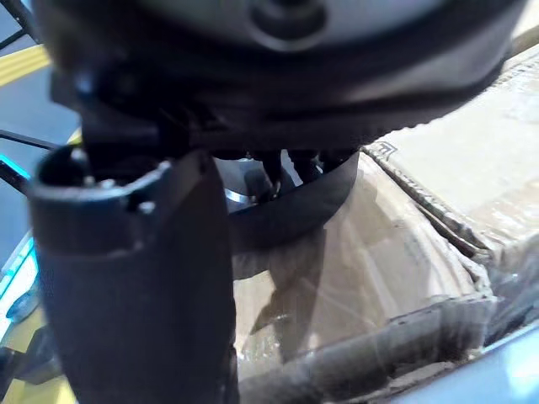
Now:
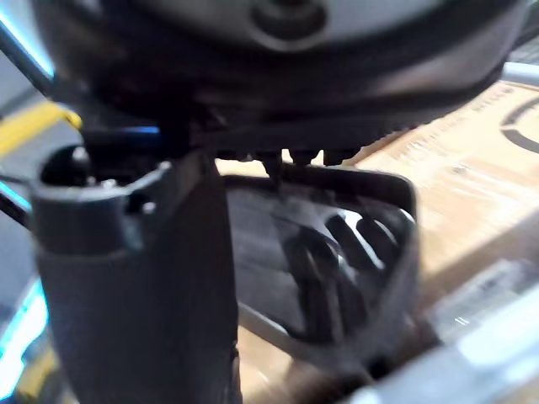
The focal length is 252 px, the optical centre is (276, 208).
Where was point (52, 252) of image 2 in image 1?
on the gripper
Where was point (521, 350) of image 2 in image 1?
out of view
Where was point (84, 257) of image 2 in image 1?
on the gripper
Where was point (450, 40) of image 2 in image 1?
on the gripper
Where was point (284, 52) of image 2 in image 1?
on the gripper
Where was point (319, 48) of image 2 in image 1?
on the gripper
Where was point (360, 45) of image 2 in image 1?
on the gripper
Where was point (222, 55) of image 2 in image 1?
on the gripper
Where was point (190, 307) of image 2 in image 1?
on the gripper
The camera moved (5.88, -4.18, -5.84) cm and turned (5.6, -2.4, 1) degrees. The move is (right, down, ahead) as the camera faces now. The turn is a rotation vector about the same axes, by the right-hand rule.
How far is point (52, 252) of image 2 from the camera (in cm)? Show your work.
Same point in image 1: it moves with the camera, so can't triangulate
Depth: about 4.4 cm
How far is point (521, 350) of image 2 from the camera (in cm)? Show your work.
Same point in image 1: out of view, so can't triangulate
Depth: about 11.5 cm
